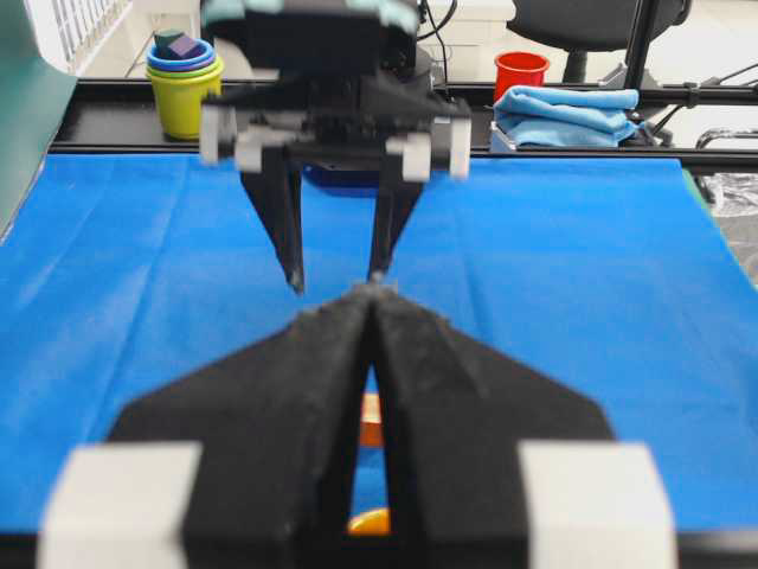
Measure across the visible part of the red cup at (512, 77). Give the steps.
Real span ≈ 4.6 cm
Edges: (495, 77), (544, 77)
Span in pixels = 544 - 495 = 49 px
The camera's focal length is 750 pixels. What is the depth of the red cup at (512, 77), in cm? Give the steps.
Distance = focal length · real span / span in pixels = 750 · 4.6 / 49 = 70.4 cm
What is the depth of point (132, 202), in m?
0.606
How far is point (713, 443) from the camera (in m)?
0.401
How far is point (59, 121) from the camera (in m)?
0.690
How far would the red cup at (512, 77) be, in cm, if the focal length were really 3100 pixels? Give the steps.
Distance = focal length · real span / span in pixels = 3100 · 4.6 / 49 = 291.0 cm
